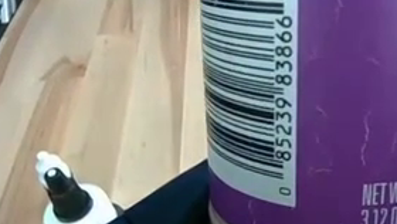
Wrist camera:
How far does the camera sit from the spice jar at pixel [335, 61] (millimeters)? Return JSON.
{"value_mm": 58}
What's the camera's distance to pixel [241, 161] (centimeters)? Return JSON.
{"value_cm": 7.0}
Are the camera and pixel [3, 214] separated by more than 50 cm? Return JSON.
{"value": false}
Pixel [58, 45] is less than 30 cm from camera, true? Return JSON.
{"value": false}
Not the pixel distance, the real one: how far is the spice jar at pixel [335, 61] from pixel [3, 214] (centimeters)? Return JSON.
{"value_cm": 32.6}
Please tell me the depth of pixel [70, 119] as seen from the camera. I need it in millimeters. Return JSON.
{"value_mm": 398}
